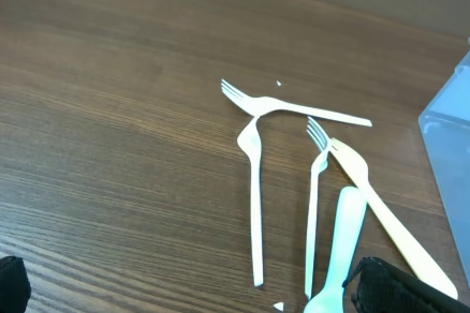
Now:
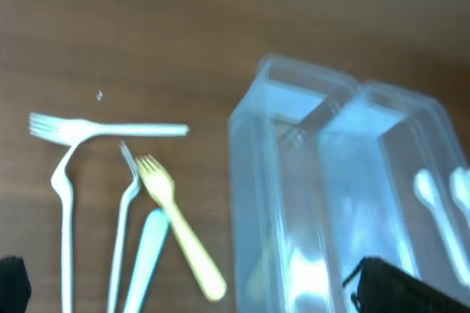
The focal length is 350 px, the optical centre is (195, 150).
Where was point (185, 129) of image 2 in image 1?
[368, 121]
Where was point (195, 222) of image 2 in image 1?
[397, 209]
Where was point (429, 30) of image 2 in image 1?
out of view
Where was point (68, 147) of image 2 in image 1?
[251, 116]
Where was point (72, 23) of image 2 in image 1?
[249, 31]
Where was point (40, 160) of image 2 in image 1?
[225, 122]
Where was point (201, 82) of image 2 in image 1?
[377, 86]
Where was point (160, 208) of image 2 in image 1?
[354, 186]
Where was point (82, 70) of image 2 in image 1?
[260, 63]
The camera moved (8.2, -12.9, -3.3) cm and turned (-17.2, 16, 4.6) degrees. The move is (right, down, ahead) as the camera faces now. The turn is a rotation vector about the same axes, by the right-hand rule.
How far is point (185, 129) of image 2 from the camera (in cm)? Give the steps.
Same point in image 1: (368, 121)
Lens distortion: small
Corrected for the turn = (368, 121) rotated by (17.2, -16, -4.6) degrees = (259, 6)
Shift in y = 6 - 129 = -123 px
Pixels from centre = 6 - 150 = -144 px
Depth = (focal length × move down - pixels from centre × move ahead) / shift = (350 × (-12.9) - (-144) × (-3.3)) / (-123) = (-4515 - 475.2) / (-123) = -4990.2 / (-123) = 40.6 cm
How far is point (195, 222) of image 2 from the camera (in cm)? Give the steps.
Same point in image 1: (397, 209)
Lens distortion: small
Corrected for the turn = (397, 209) rotated by (17.2, -16, -4.6) degrees = (281, 91)
Shift in y = 91 - 222 = -131 px
Pixels from centre = 91 - 150 = -59 px
Depth = (focal length × move down - pixels from centre × move ahead) / shift = (350 × (-12.9) - (-59) × (-3.3)) / (-131) = (-4515 - 194.7) / (-131) = -4709.7 / (-131) = 36.0 cm
